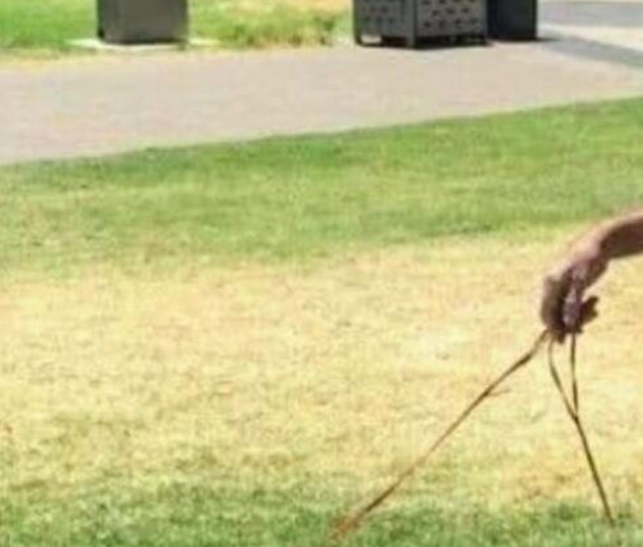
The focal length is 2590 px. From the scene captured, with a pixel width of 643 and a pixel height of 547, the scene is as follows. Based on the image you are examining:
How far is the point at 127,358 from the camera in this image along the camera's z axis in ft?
26.2

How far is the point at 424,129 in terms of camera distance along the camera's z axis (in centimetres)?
1418

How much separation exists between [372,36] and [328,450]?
13794 millimetres

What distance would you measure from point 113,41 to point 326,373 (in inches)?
501

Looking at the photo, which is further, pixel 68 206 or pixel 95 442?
pixel 68 206

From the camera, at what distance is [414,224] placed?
34.8ft

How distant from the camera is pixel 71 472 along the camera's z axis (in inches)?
258

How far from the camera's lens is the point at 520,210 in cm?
1100

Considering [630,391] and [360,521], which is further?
[630,391]

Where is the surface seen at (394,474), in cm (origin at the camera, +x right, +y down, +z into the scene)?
(18, 50, 644)

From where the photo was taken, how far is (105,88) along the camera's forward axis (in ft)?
56.1

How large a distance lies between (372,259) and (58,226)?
1710 millimetres

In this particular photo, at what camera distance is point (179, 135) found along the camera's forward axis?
47.0 feet

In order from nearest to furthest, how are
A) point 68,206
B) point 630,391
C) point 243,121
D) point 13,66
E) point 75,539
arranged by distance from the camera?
1. point 75,539
2. point 630,391
3. point 68,206
4. point 243,121
5. point 13,66

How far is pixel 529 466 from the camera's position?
21.3 ft

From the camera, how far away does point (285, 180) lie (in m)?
12.1

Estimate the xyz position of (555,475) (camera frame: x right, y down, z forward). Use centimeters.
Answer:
(58, 50, 640)

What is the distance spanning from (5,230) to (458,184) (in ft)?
7.40

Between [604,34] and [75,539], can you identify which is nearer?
[75,539]

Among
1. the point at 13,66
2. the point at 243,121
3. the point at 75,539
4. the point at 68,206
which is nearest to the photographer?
the point at 75,539

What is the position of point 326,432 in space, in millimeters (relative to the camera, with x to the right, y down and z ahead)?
(12, 423, 6904)

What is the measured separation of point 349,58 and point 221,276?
9.82 meters

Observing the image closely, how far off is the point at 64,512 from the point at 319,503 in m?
0.60
